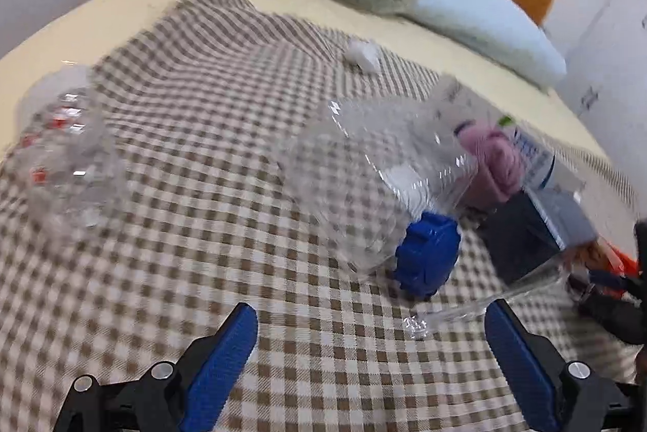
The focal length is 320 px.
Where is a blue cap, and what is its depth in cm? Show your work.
Position in the image: (429, 249)
Opposite edges: (409, 292), (444, 216)
Span in pixels = √((444 − 409)² + (292 − 216)²) = 84 px
Physical span ≈ 4.9 cm
Distance = focal length × physical span / span in pixels = 320 × 4.9 / 84 = 18.7 cm
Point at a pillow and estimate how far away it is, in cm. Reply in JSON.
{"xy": [460, 6], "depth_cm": 87.6}
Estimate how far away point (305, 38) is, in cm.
35.8
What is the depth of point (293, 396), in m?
0.13
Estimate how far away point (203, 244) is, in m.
0.16
